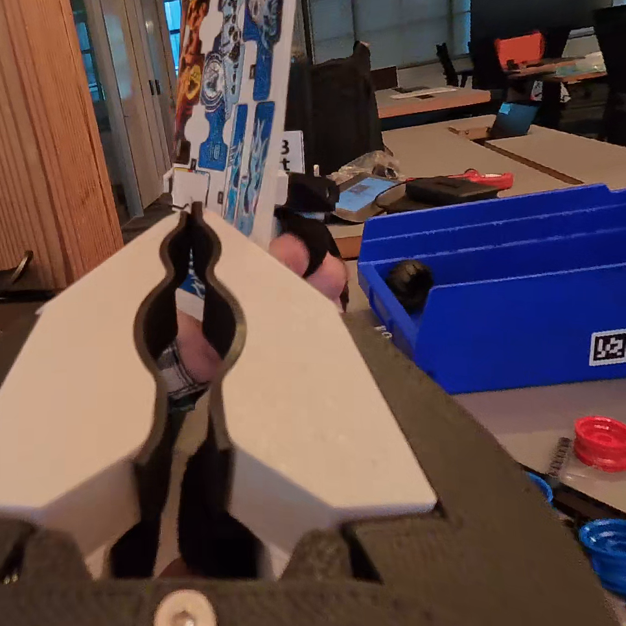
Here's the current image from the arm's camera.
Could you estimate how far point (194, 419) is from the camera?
0.451 m
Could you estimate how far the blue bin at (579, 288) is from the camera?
0.432 m
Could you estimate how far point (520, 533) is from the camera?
0.072 m
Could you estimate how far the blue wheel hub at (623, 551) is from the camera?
0.319 m
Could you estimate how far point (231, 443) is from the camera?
0.072 m
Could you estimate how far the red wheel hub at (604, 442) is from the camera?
0.391 m
